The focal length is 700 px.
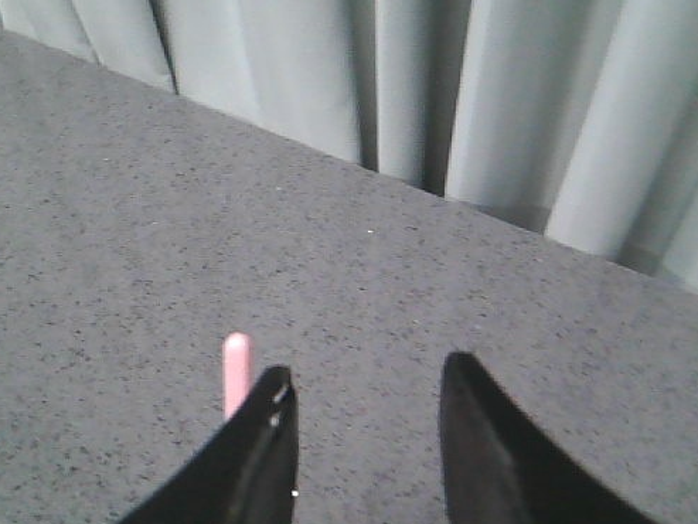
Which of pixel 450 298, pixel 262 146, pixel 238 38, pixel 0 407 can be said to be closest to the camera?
pixel 0 407

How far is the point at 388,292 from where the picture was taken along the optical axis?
0.48 meters

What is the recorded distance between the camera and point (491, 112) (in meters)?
0.49

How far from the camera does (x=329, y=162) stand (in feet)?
1.88

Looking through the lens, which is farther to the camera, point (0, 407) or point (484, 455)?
point (0, 407)

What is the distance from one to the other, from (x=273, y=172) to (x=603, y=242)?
0.852 feet

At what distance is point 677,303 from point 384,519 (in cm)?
24.7

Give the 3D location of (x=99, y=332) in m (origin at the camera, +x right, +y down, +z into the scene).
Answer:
(-0.161, 0.045, 0.461)

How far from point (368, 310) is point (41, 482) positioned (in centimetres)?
21.4

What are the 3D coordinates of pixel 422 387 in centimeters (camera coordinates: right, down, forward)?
(4.5, 7.6, 43.0)

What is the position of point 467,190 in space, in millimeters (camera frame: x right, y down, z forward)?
(93, -56, 543)

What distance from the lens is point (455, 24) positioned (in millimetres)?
481

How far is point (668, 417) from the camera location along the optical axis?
1.361ft

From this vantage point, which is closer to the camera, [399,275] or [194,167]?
[399,275]

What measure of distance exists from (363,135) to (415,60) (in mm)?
96

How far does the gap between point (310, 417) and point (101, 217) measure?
0.775 ft

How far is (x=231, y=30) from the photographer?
55.0 cm

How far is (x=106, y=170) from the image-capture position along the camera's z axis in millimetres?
569

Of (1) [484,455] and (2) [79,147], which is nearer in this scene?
(1) [484,455]

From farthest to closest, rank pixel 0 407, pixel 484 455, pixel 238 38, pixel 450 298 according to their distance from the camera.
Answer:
pixel 238 38
pixel 450 298
pixel 0 407
pixel 484 455

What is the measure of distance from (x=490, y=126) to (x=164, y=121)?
0.29 m

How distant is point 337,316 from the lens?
1.532 feet

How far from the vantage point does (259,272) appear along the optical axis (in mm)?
494
